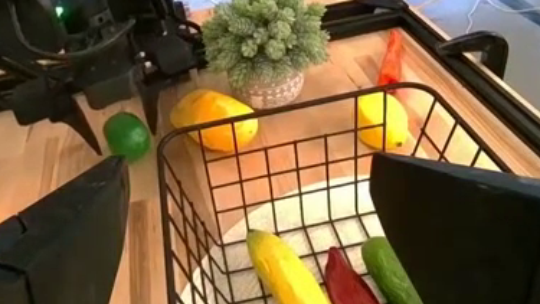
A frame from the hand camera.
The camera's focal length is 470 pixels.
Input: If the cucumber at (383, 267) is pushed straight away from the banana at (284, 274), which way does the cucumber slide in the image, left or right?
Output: right
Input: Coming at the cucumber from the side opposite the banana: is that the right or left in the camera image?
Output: right
